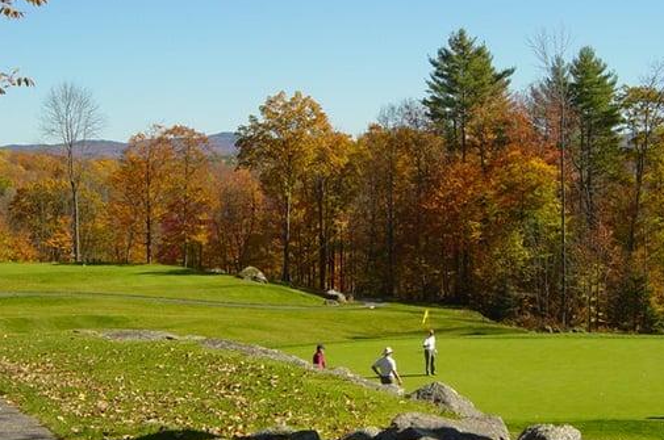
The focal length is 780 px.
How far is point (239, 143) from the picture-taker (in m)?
65.7

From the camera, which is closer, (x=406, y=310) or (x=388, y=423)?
(x=388, y=423)

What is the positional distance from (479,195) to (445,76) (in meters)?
13.7

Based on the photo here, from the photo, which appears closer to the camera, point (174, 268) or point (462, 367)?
point (462, 367)

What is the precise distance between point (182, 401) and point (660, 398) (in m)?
12.1

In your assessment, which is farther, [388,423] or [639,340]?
[639,340]

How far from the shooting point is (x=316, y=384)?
58.3 feet

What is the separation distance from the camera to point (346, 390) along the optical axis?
17429 millimetres

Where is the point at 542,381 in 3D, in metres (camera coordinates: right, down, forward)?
(6.05, 4.66, 22.72)

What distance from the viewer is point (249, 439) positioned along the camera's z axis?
40.7 ft

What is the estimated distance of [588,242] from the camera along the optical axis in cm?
5828

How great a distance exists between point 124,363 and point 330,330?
970 inches

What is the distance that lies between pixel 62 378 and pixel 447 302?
50.5 m

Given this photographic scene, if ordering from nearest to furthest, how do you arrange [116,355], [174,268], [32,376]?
[32,376] → [116,355] → [174,268]

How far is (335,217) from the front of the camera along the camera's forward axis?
256 ft

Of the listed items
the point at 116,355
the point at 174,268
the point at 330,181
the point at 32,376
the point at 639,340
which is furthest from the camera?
the point at 330,181

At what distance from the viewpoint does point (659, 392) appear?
20.8 meters

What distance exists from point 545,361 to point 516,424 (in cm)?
946

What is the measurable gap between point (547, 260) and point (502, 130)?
41.3 feet

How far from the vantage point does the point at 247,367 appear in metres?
19.9

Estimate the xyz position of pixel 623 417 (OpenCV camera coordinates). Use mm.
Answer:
(6757, 4570, 18320)

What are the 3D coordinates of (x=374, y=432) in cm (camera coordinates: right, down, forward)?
(68, 342, 1258)

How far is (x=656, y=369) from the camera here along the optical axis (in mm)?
23950
